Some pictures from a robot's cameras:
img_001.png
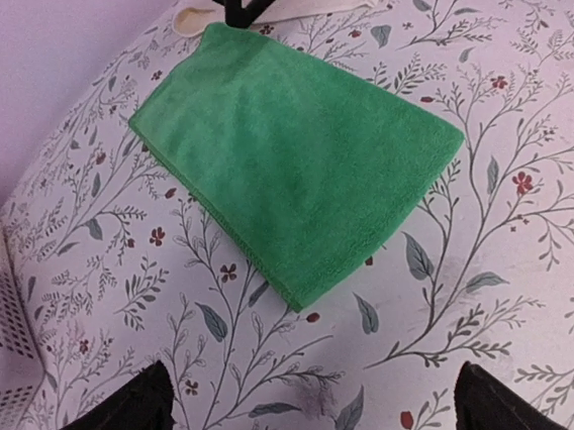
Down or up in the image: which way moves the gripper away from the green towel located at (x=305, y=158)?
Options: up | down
down

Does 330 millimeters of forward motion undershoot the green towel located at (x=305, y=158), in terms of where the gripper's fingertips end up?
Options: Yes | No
No

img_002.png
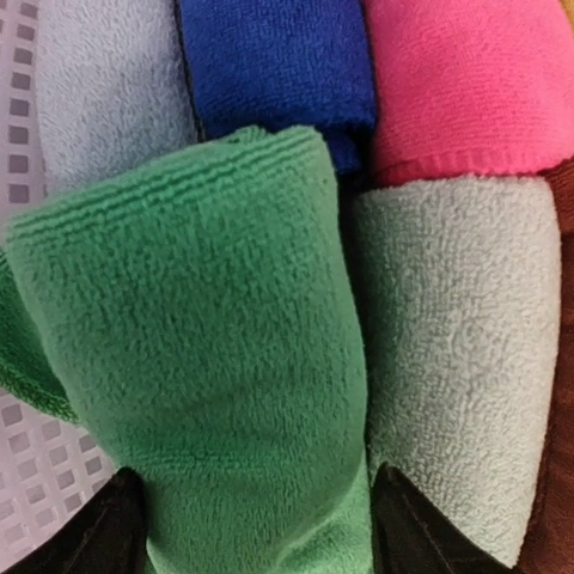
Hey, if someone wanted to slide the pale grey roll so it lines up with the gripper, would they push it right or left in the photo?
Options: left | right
right

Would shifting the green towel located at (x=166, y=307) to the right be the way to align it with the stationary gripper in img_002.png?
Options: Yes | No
Yes

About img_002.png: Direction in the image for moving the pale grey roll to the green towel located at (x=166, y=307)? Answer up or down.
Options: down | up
down

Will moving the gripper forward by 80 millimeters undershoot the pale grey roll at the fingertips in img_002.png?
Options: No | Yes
No

